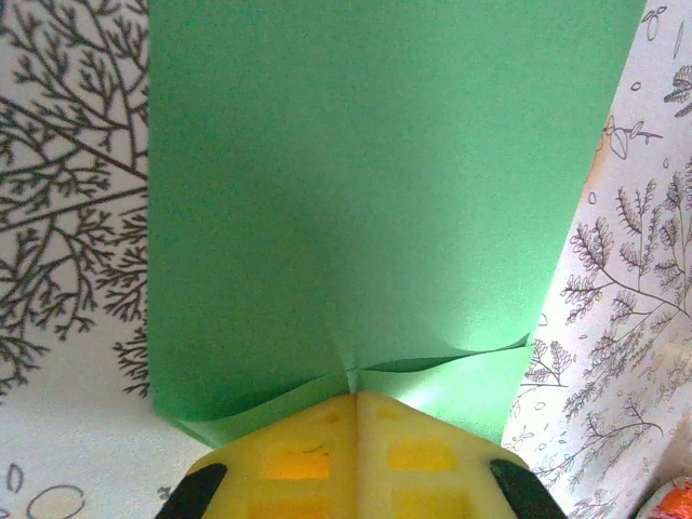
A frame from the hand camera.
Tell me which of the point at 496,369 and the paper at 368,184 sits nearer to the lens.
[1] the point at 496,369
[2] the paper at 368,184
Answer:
2
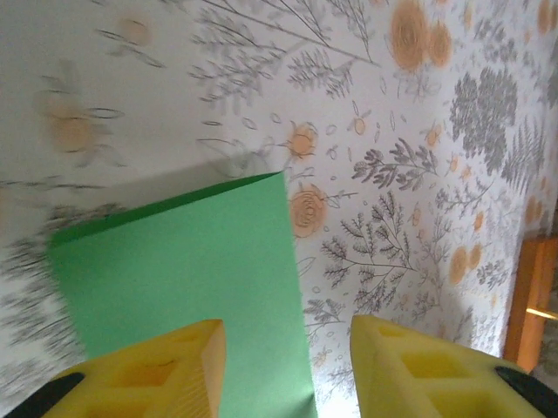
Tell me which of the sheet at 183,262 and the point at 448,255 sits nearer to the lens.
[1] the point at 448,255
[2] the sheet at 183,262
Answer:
2
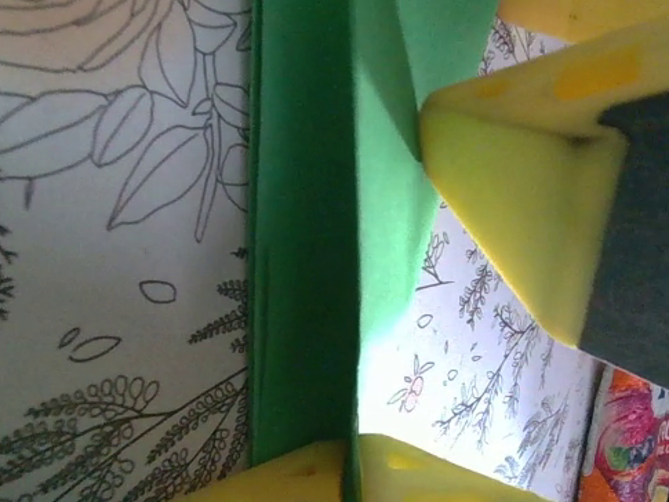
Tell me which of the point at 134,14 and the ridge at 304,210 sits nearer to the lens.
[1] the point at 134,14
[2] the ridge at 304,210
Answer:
1
